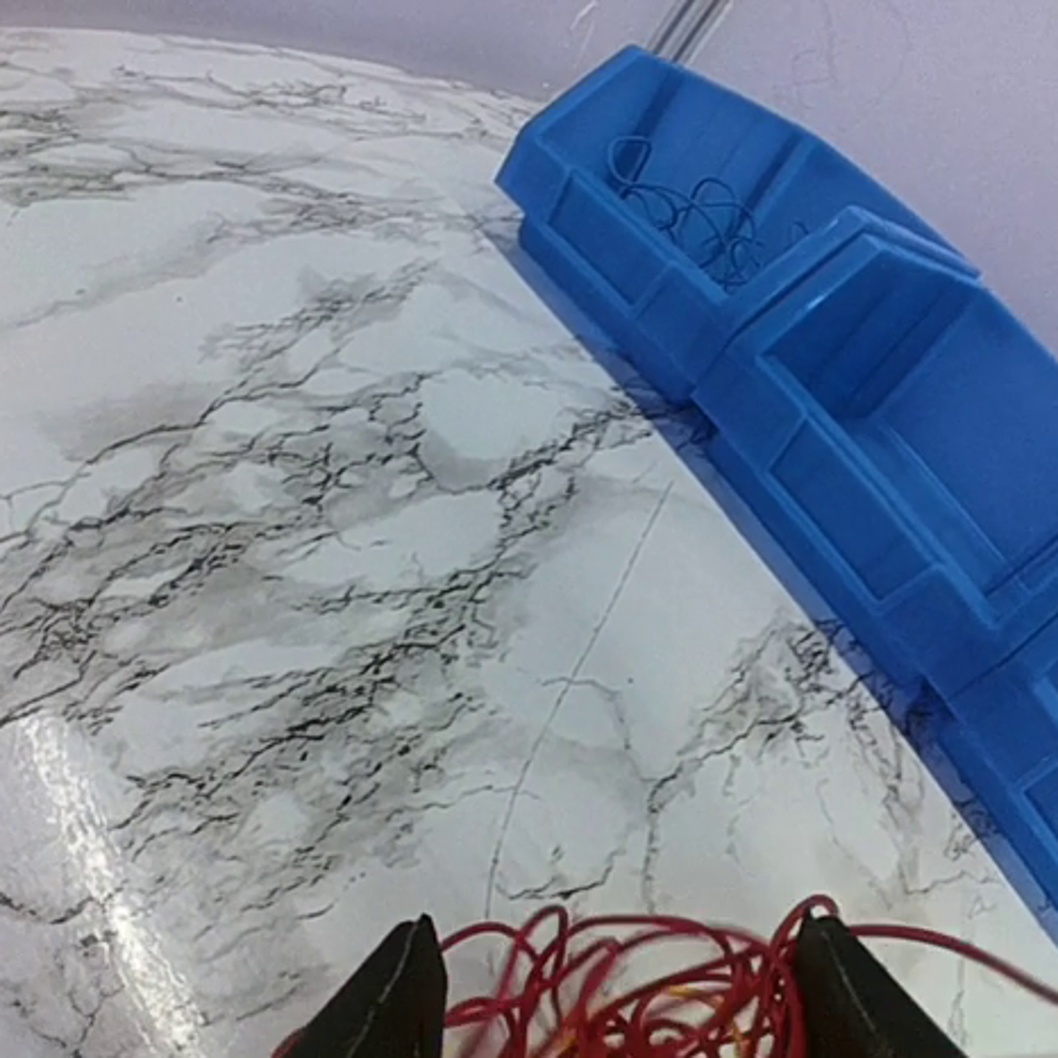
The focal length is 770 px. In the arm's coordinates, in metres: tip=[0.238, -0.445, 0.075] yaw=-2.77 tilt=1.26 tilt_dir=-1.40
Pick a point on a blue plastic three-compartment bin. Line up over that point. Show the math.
Blue plastic three-compartment bin: pixel (938, 475)
Spot straight below the gripper: (452, 1021)
Error right in the picture ≈ 0.263 m
Error up in the picture ≈ 0.318 m
Picture right, in the arm's axes = (cos(yaw), sin(yaw)) = (cos(-2.77), sin(-2.77)) = (-0.932, -0.363)
Picture up, in the arm's axes = (-sin(yaw), cos(yaw)) = (0.363, -0.932)
Move = error right · picture right + error up · picture up = 0.263 · (-0.932, -0.363) + 0.318 · (0.363, -0.932) = (-0.130, -0.392) m
Goal = tip + move = (0.238, -0.445) + (-0.130, -0.392) = (0.108, -0.837) m
Length of the move = √((-0.130)² + (-0.392)²) = 0.413 m
Lined up before the move (within 0.02 m)? 0.413 ≥ 0.02, so no
